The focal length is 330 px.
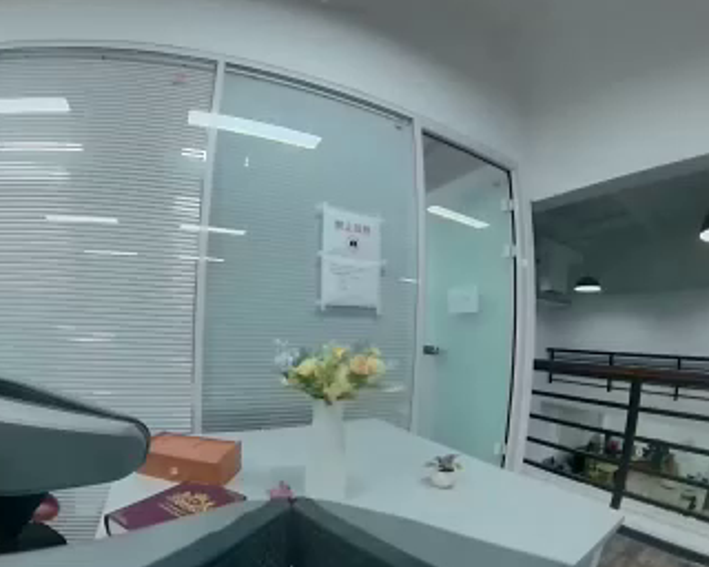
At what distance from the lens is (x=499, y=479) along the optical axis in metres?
0.776

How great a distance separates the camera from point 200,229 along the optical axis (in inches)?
50.04

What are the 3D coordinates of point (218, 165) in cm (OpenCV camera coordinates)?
(-56.5, -52.2, 133.5)

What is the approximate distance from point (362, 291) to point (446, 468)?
100.0 centimetres

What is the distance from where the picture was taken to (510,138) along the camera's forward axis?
2486mm

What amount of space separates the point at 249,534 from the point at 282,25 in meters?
2.148

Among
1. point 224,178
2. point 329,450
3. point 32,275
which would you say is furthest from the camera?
point 224,178

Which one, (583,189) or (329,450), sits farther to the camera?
(583,189)

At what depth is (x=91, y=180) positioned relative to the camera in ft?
3.488

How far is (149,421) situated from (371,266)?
1.222 meters

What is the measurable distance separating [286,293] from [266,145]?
2.259 ft

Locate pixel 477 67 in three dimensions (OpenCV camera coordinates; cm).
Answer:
(97.8, -167.7, 240.5)

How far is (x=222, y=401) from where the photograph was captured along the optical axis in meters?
1.235

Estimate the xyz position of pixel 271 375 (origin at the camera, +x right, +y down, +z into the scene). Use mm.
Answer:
(-354, 394, 1360)

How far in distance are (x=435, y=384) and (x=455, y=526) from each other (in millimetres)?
1598

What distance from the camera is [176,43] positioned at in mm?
1299

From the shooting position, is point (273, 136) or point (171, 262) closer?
point (171, 262)

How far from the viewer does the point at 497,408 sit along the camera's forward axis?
226.9 cm

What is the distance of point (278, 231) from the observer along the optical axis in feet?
4.741

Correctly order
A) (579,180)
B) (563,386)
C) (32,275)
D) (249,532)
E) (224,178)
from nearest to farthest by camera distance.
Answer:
(249,532) → (32,275) → (224,178) → (579,180) → (563,386)

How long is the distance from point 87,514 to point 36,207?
3.948 ft

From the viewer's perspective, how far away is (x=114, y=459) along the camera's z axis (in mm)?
98

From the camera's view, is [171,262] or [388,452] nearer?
[388,452]
